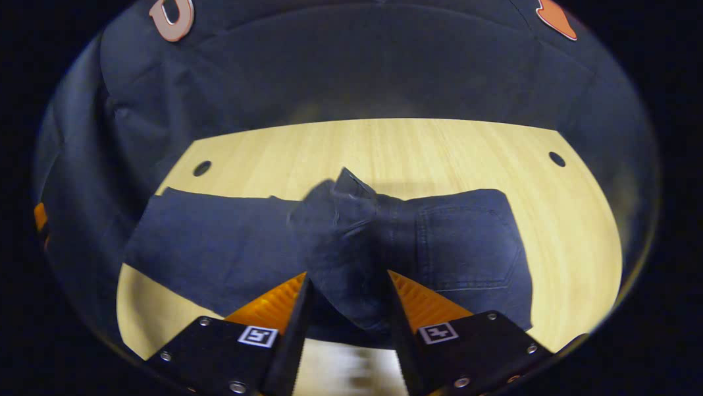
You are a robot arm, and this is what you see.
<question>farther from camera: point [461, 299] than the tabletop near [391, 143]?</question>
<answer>no</answer>
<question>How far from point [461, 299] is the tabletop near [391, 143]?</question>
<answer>34.4 cm</answer>
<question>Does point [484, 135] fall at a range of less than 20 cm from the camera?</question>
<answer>no</answer>
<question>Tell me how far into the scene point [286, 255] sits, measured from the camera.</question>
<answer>25.4 cm</answer>
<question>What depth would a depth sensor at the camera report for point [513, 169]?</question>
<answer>33.7 cm</answer>
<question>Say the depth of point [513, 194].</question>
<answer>30.1 cm</answer>
